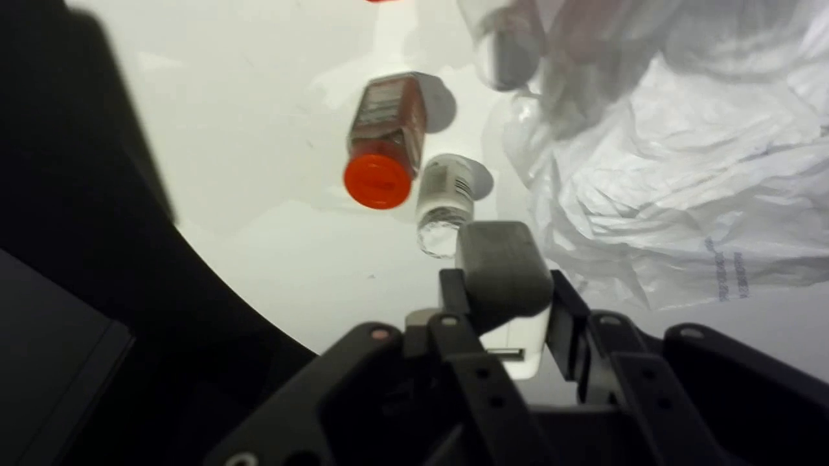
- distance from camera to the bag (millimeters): 396
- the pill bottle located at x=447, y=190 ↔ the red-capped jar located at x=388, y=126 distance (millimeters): 84
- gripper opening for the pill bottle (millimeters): 43
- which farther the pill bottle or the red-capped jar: pill bottle
